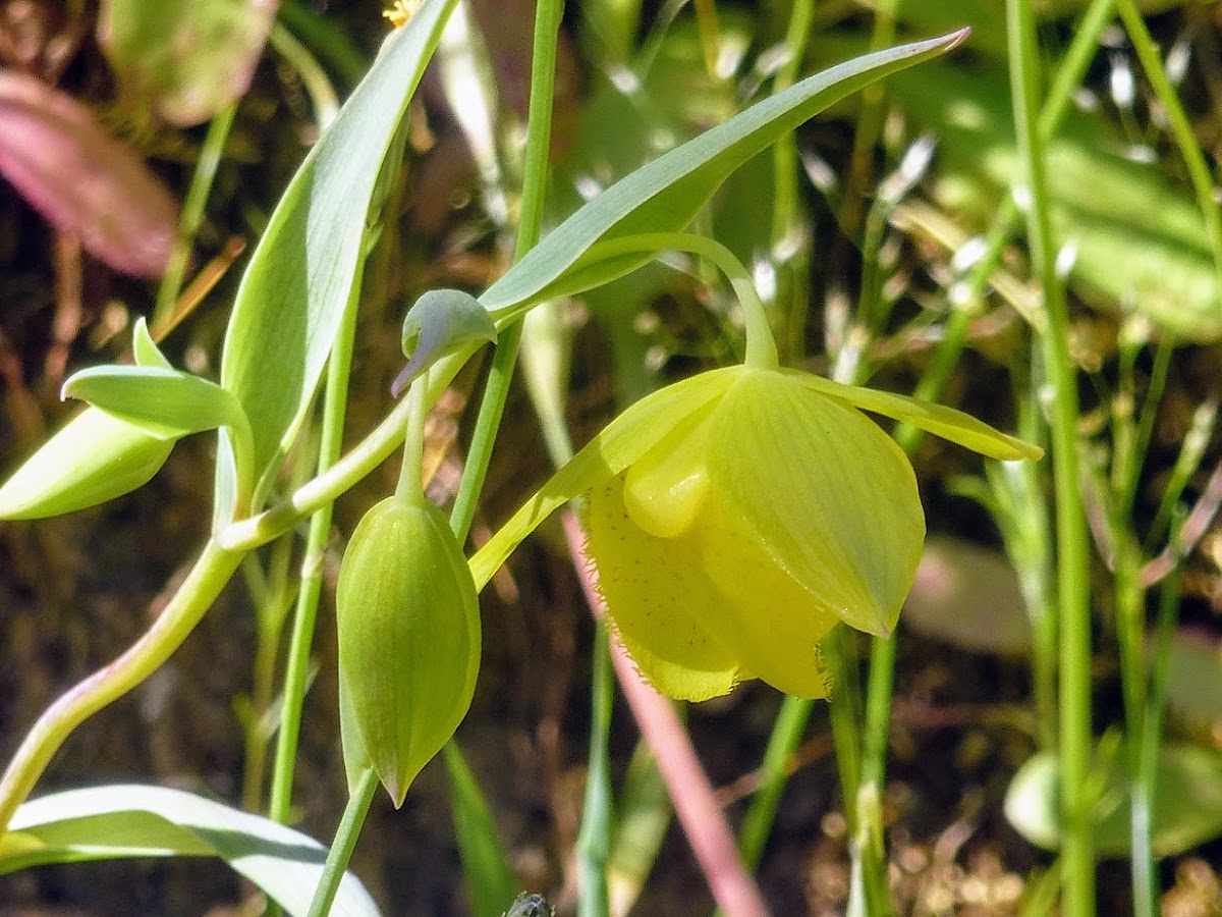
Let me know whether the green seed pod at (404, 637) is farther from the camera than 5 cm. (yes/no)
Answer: yes
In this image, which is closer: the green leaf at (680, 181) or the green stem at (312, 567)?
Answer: That would be the green leaf.
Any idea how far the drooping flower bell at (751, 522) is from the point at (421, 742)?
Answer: The distance is about 2.8 cm.
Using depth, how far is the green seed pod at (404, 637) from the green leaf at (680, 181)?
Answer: I'd say 3.7 cm.
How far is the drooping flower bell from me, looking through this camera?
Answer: 12.7 cm, roughly.
